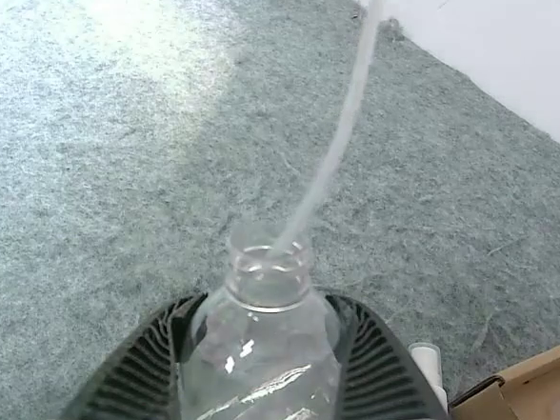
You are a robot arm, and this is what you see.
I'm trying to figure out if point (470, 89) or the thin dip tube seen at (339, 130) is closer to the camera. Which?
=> the thin dip tube seen at (339, 130)
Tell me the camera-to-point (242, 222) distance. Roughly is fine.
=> 30 centimetres
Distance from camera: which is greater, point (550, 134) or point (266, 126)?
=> point (550, 134)
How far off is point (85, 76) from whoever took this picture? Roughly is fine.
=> 37 centimetres
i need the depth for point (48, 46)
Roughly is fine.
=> 39 centimetres
